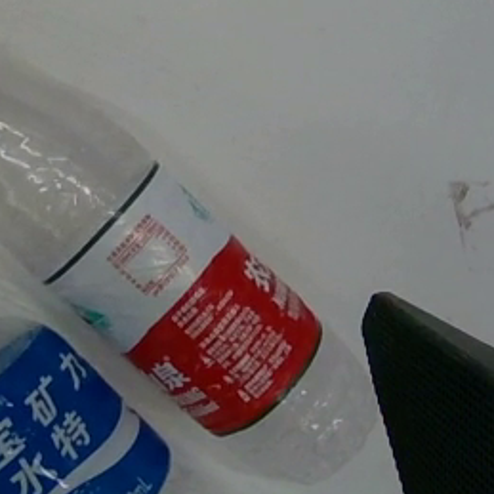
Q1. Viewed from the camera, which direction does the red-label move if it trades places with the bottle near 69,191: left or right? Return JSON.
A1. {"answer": "left"}

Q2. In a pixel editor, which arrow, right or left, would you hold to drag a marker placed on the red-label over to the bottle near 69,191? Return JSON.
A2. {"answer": "left"}

